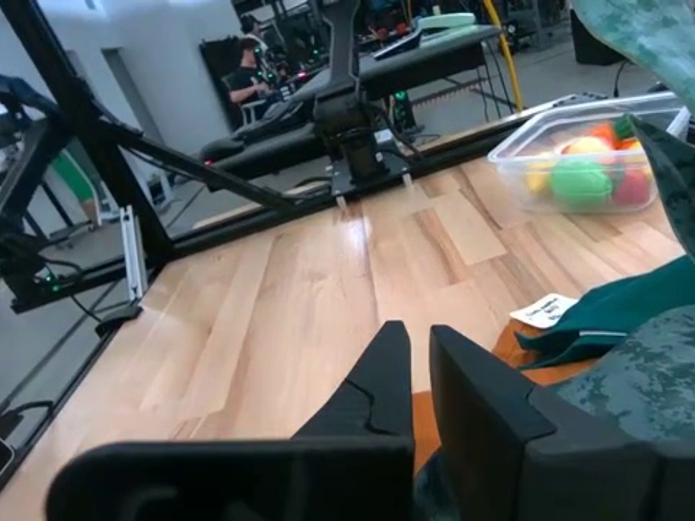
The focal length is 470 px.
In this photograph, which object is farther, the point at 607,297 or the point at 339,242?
the point at 339,242

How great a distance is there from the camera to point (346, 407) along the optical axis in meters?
0.067

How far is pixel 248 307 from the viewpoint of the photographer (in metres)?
0.537

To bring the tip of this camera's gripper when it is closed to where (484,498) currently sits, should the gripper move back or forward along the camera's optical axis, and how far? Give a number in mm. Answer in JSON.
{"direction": "back", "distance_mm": 40}

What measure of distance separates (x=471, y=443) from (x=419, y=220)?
524 mm

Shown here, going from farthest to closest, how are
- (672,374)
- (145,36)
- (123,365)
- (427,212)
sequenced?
(145,36)
(427,212)
(123,365)
(672,374)

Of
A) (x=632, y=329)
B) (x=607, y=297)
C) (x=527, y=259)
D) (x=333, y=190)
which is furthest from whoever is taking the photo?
(x=333, y=190)

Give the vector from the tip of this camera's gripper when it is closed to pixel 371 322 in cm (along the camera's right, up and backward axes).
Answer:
(0.7, -3.7, -31.6)

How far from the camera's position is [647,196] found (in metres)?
0.421

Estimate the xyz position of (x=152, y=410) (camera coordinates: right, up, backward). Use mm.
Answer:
(-174, -134, -423)

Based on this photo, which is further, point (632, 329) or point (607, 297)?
point (607, 297)

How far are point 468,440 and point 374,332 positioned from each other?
0.337 m

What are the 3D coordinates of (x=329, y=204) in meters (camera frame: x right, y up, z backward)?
(-0.028, 0.088, -0.748)

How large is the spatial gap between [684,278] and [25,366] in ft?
10.919

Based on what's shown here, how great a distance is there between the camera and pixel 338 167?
806mm

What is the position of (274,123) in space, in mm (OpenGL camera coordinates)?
(-178, 335, -1158)

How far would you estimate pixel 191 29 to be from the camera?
16.396ft

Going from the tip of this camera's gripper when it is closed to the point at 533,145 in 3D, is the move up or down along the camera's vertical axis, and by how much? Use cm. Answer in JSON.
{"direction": "up", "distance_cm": 15.7}

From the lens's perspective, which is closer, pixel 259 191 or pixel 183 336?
pixel 183 336

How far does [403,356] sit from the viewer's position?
86 millimetres

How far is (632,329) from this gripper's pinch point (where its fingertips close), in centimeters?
21.3

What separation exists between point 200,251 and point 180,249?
0.034m

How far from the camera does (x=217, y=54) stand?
4.754 m

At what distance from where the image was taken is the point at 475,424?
0.071 meters

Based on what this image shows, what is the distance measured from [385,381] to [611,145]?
0.521m

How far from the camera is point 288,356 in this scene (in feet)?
1.390

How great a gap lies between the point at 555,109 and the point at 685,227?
20.92 inches
